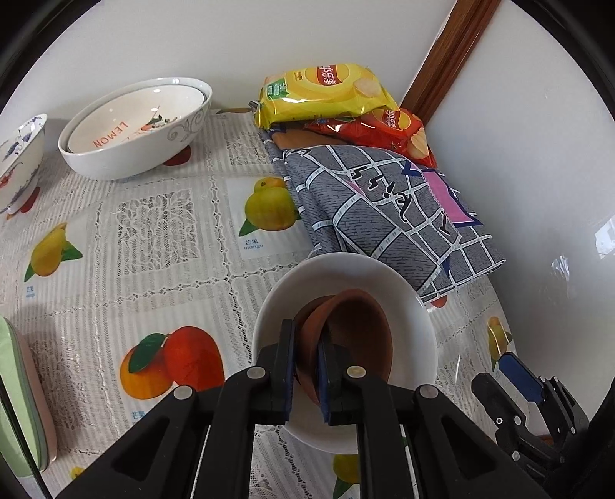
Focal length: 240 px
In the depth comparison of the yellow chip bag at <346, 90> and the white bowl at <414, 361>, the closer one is the white bowl.
